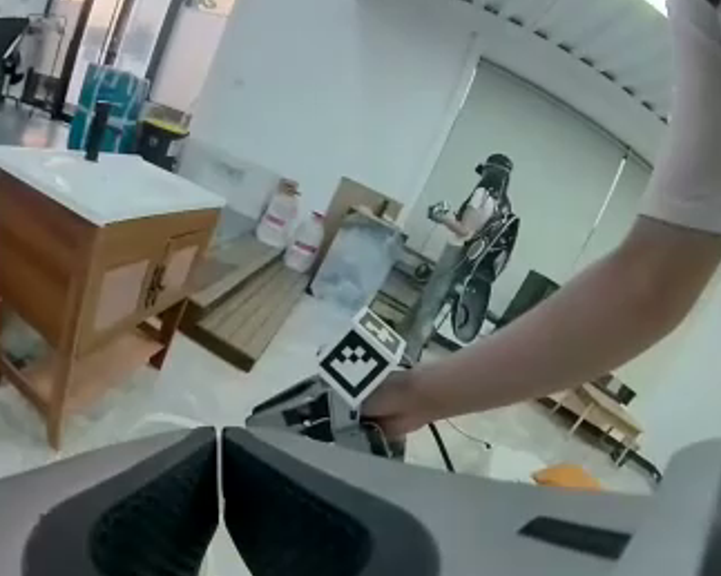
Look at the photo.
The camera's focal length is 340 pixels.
Operator: Is the point at column 447, row 12 or is the point at column 190, row 275 the farther one from the camera?
Robot: My answer is the point at column 447, row 12.
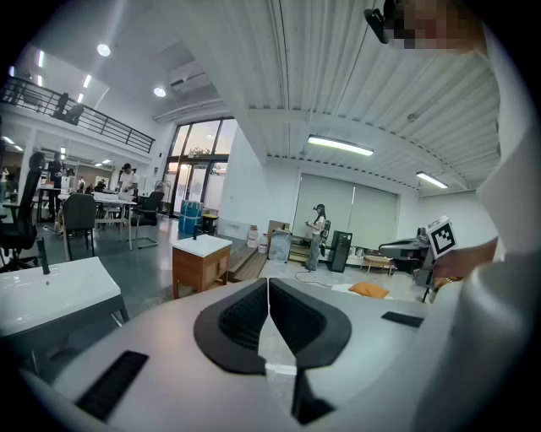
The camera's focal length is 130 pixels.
Operator: Is the point at column 177, row 161 or is the point at column 347, row 139 the farther one from the camera?
Robot: My answer is the point at column 177, row 161.
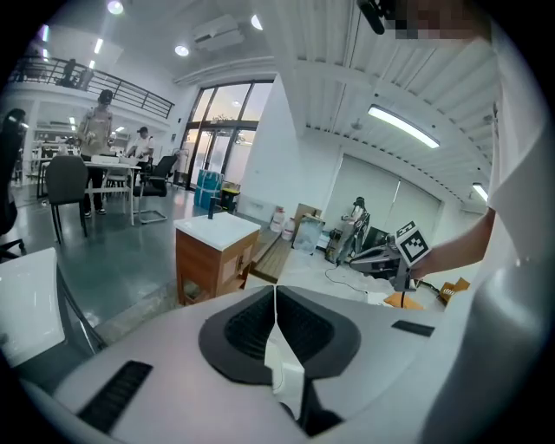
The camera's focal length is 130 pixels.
Operator: Is the point at column 345, row 286 or is the point at column 182, row 163 the farther one from the camera?
Robot: My answer is the point at column 182, row 163.
